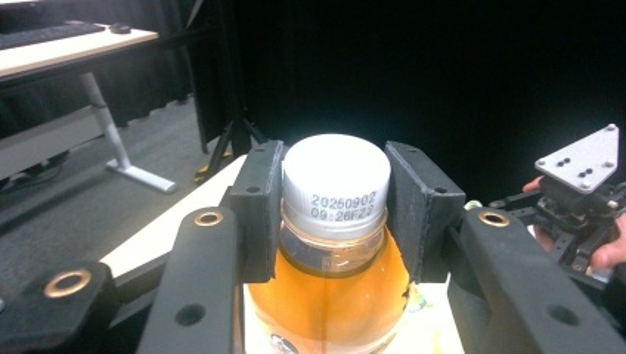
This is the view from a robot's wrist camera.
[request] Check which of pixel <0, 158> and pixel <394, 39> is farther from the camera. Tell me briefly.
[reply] Looks like pixel <0, 158>.
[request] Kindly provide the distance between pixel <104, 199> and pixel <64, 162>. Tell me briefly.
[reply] Just about 0.55 m.
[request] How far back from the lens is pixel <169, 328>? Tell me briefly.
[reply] Looks like 0.05 m.
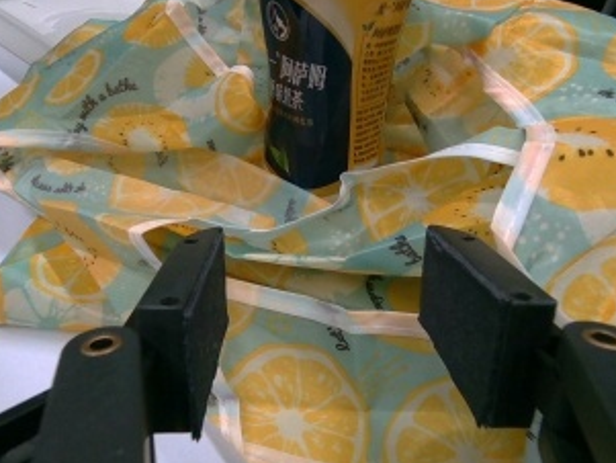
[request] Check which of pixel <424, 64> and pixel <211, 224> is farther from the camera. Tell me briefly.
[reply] Looks like pixel <424, 64>.
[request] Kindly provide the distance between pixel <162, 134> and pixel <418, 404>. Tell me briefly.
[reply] Just about 0.15 m.
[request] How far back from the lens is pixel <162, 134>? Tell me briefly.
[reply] Looks like 0.19 m.
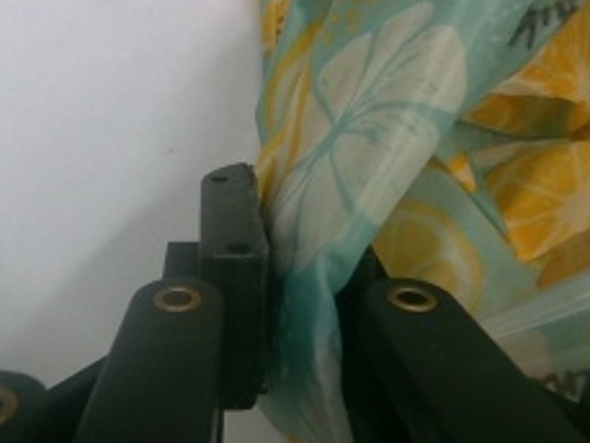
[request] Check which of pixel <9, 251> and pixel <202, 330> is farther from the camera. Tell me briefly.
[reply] Looks like pixel <9, 251>.
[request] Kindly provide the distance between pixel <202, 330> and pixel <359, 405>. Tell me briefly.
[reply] Just about 0.03 m.
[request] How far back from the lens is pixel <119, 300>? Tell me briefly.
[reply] Looks like 0.13 m.
